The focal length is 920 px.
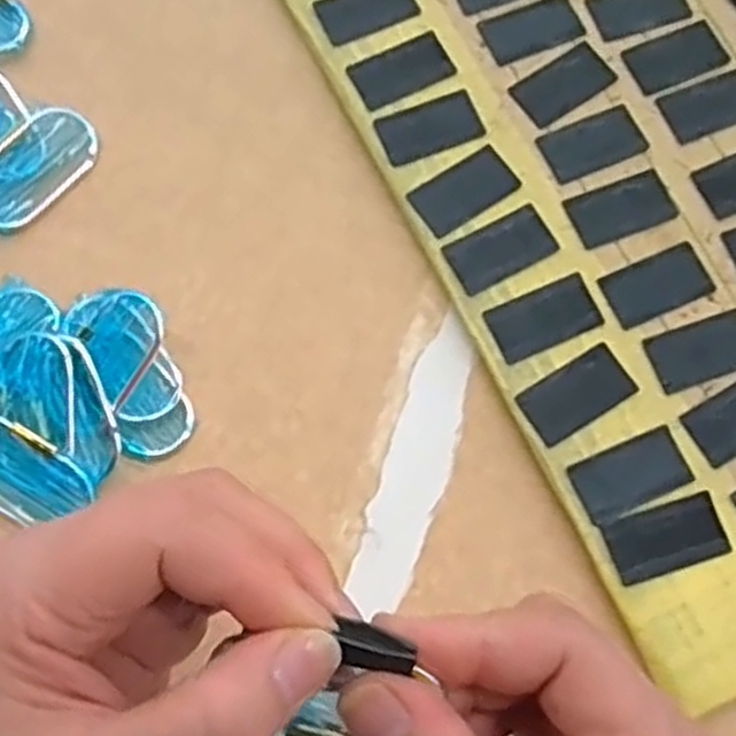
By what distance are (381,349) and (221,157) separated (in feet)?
0.36

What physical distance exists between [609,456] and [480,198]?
116 mm

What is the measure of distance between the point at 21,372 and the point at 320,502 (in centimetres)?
12.2

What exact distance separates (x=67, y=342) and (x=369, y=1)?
0.660 ft

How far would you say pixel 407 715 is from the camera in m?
0.21

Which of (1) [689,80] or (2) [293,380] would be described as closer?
(2) [293,380]

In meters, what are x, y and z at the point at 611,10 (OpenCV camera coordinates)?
(0.108, -0.158, 0.408)

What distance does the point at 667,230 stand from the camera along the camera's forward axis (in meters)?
0.38

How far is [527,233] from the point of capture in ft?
1.21

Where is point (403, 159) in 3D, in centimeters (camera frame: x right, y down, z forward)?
(1.5, -8.7, 38.0)

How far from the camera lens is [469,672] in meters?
0.21

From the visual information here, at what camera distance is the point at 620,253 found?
0.37m

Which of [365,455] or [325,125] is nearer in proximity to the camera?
[365,455]

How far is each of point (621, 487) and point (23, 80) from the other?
30.0 centimetres

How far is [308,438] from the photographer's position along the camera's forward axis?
0.35m

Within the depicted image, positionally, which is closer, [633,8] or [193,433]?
[193,433]

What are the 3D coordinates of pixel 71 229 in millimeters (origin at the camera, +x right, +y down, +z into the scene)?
(-123, -57, 376)

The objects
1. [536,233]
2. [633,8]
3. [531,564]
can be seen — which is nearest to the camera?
[531,564]

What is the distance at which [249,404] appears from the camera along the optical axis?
35.3cm

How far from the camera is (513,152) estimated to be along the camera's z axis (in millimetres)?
382

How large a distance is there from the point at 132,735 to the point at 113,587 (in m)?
0.03

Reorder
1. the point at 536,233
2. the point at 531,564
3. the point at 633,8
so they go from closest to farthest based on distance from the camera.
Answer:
the point at 531,564 < the point at 536,233 < the point at 633,8

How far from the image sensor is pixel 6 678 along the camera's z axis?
194 mm
